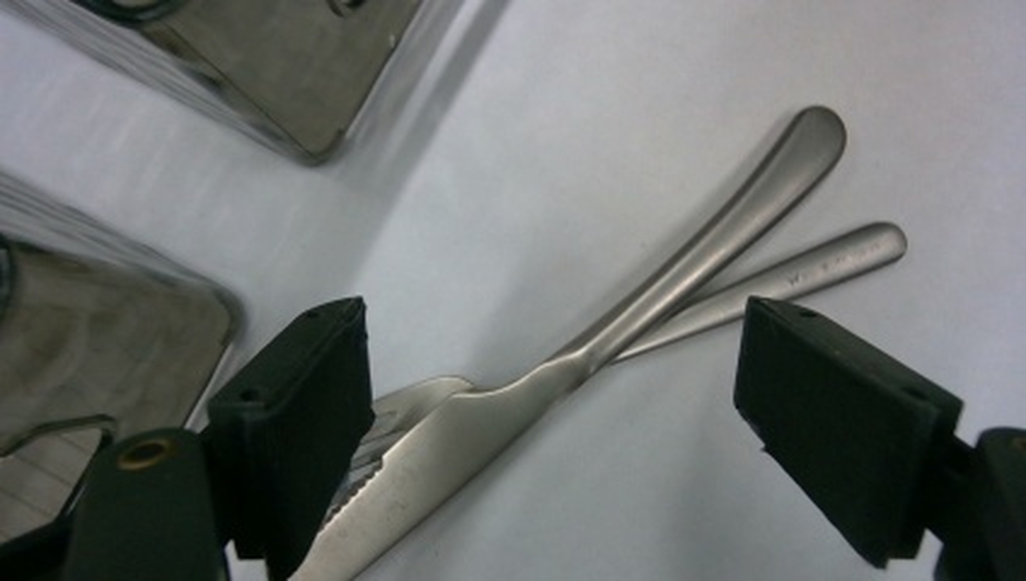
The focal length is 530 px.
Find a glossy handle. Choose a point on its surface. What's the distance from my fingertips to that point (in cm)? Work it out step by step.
Where the fingertips would meet: at (557, 325), depth ≈ 11.4 cm
Glossy handle: at (802, 156), depth ≈ 15.7 cm
Ahead = object depth - fingertip depth = 15.7 - 11.4 = 4.3 cm
Right of the fingertips ≈ 7.8 cm
Down from the fingertips ≈ -4.8 cm
Total distance = √(ahead² + right² + down²) = √(4.3² + 7.8² + (-4.8)²) = 10.1 cm
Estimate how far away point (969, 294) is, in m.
0.15
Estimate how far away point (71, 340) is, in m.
0.10
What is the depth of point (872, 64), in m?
0.16
